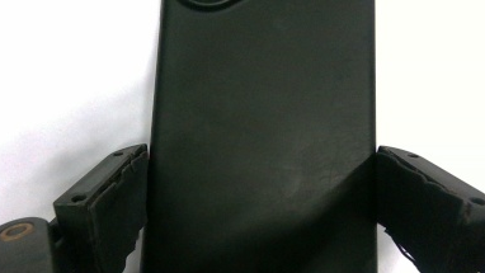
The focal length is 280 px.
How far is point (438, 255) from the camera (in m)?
0.066
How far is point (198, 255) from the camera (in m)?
0.090
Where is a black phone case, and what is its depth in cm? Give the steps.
Pixel: (259, 235)
Opposite edges: (151, 152), (373, 152)
Size in pixels = 373 - 151 = 222 px
Physical size ≈ 7.4 cm
Distance = focal length · physical size / size in pixels = 280 · 7.4 / 222 = 9.3 cm
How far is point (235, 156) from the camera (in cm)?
9.1
